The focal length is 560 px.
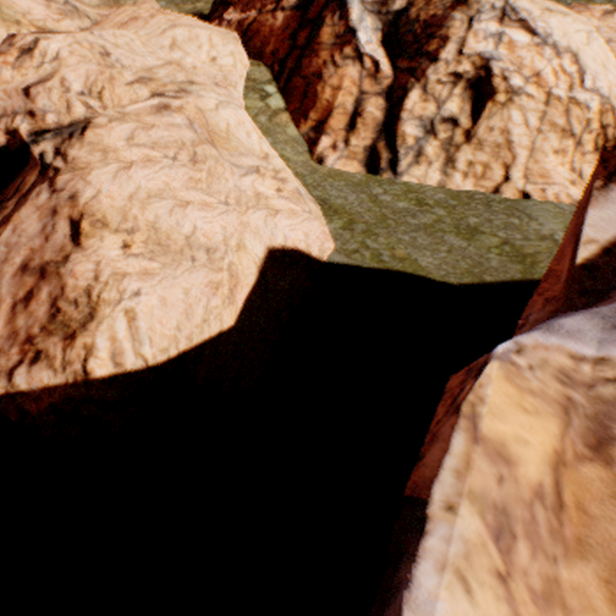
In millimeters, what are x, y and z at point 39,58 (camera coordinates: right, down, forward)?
(-8234, -7635, 15355)

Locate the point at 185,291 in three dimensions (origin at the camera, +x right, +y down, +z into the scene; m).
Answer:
(-2.61, -0.39, 11.73)

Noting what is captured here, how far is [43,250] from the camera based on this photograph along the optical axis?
469 inches

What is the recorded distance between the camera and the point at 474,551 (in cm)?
339

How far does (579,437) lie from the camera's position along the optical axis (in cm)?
477

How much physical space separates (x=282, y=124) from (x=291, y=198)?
5.69 metres

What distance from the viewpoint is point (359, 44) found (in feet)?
64.7

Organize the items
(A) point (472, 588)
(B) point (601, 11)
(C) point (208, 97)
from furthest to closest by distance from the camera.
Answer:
(B) point (601, 11) → (C) point (208, 97) → (A) point (472, 588)

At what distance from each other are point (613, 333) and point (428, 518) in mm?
3363

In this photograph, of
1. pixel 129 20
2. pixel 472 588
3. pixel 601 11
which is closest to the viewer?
pixel 472 588

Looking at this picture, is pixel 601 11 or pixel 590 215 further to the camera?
pixel 601 11

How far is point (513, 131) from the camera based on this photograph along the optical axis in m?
19.3

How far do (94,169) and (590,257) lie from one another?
1029cm

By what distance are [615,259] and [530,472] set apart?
5408 mm

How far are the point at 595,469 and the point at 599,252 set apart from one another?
487cm

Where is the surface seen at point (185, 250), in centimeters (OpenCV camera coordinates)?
(-278, -132, 1240)

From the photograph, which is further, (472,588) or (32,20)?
(32,20)

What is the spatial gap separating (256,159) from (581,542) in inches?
523

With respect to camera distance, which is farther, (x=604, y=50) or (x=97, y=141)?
(x=604, y=50)

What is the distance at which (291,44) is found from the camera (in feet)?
70.1

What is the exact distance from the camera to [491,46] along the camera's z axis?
18.9m

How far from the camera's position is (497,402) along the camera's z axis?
178 inches

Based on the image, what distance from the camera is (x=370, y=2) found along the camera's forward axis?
20567mm
